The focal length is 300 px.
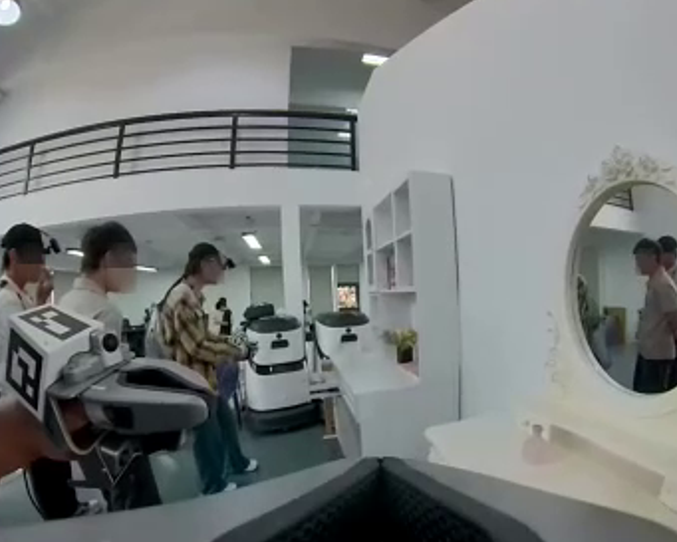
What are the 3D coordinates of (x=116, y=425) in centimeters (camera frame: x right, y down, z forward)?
(-18.8, 12.1, 20.5)

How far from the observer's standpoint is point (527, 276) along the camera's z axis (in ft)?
3.35

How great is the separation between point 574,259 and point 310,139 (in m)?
3.68

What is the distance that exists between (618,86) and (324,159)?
3570mm

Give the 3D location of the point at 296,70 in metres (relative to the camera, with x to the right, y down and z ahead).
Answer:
(-0.696, -3.046, 4.232)

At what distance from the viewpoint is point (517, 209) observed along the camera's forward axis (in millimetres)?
1071

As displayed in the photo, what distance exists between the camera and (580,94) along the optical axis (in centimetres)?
71.5

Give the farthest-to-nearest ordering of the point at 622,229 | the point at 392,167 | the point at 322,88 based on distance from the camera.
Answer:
the point at 322,88, the point at 392,167, the point at 622,229

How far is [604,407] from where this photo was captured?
628 mm

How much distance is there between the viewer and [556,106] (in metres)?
0.82

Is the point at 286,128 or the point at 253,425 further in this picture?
the point at 286,128

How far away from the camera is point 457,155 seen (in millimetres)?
1518

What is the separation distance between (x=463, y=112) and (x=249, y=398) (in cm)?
291.5

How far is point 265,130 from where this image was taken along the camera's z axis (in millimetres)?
3811

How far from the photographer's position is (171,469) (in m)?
2.03

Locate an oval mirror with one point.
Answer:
(652, 288)

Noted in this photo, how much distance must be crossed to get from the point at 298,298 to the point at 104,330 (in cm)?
333.4

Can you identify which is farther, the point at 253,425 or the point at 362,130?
the point at 362,130
